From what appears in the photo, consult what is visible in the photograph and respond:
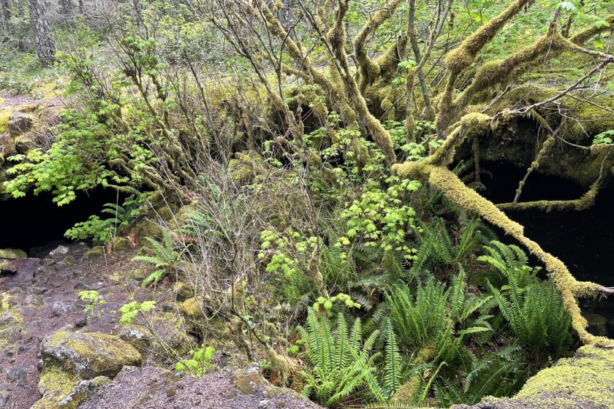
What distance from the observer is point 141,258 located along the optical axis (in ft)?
20.3

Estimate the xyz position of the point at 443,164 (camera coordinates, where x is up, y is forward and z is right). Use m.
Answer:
(0.52, 4.65, 1.77)

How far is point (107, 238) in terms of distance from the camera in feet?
24.9

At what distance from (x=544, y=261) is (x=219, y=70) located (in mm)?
8589

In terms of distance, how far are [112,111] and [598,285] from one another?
769 cm

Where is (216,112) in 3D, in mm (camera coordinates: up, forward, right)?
(1952, 7547, -1906)

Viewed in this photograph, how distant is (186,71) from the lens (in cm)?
754

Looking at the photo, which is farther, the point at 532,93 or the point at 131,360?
the point at 532,93

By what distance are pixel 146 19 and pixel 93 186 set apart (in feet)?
14.2

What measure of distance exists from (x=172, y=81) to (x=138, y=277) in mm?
3610

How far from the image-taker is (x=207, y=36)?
909 cm

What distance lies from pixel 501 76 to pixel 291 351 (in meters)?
4.13

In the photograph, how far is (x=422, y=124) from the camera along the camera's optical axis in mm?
5645

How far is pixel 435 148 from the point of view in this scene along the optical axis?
5.27 metres

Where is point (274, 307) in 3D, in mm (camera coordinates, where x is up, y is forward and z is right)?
(-1449, 5008, -456)

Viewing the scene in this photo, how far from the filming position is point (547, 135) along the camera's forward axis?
5375 mm

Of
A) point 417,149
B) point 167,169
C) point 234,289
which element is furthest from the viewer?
point 167,169

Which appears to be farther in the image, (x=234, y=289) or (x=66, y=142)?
(x=66, y=142)

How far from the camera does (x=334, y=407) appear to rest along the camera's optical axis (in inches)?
128

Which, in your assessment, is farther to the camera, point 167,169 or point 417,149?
point 167,169

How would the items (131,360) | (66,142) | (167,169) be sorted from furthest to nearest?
(66,142)
(167,169)
(131,360)

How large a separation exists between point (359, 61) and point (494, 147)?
2715 millimetres

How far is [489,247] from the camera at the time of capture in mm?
5047
